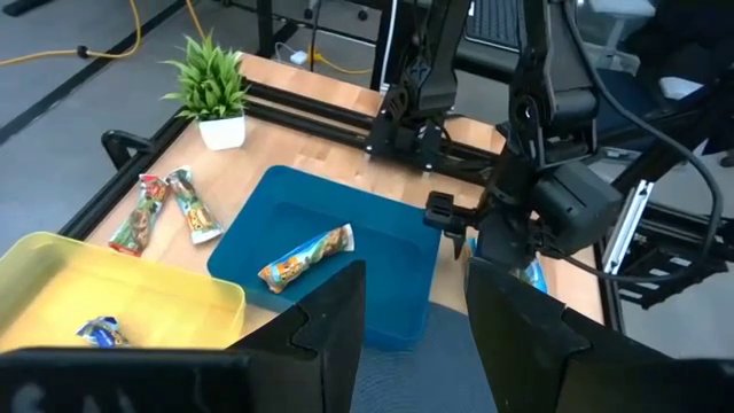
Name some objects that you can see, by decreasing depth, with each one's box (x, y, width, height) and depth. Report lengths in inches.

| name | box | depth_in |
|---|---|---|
| blue plastic tray | [208, 166, 232, 183] | 22.2 |
| green potted plant | [162, 33, 85, 117] | 20.4 |
| snack bar wrapper | [166, 166, 56, 78] | 19.8 |
| snack bar wrapper | [108, 174, 61, 82] | 18.7 |
| snack bar wrapper | [258, 224, 96, 70] | 18.4 |
| yellow plastic tray | [0, 233, 245, 118] | 17.2 |
| snack bar wrapper | [77, 315, 53, 33] | 15.4 |

